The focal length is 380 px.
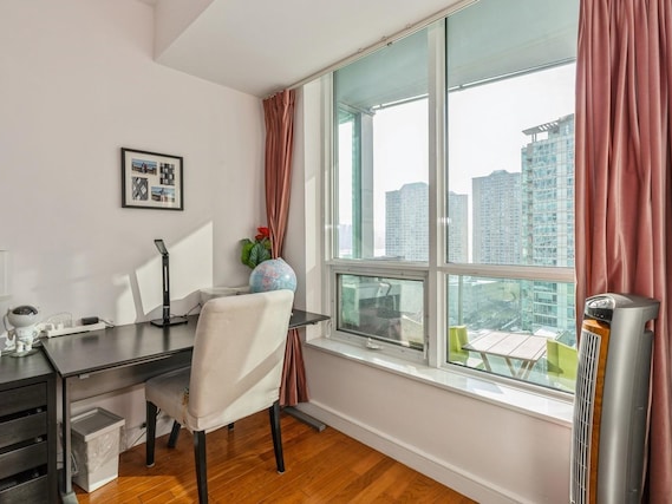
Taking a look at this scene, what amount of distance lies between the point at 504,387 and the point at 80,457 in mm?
2188

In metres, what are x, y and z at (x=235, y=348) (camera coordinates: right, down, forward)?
(-0.47, 0.45, 1.77)

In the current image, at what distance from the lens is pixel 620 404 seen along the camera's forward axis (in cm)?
114

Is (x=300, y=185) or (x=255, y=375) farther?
(x=300, y=185)

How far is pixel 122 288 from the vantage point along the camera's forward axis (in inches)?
92.9

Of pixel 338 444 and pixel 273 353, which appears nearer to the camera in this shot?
pixel 273 353

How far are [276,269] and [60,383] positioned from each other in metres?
1.31

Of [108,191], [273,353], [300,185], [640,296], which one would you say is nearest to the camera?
[640,296]

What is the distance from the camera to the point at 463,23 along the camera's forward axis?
6.75ft

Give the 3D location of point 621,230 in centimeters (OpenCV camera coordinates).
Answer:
(104, -8, 136)

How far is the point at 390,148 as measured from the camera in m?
2.43

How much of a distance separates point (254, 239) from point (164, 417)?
1.38 m

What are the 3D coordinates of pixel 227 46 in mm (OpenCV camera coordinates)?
(-643, -1216, 2246)

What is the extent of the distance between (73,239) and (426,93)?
2208 millimetres

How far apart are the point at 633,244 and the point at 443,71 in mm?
1347

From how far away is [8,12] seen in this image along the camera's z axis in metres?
1.97

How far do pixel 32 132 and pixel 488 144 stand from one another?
2.41 metres

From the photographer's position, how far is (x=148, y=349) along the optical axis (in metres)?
1.80

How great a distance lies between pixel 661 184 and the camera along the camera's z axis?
127cm

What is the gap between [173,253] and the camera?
257 cm

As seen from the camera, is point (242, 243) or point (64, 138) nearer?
point (64, 138)

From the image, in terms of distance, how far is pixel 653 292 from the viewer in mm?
1267

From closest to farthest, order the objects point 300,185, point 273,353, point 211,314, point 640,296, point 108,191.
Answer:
1. point 640,296
2. point 211,314
3. point 273,353
4. point 108,191
5. point 300,185
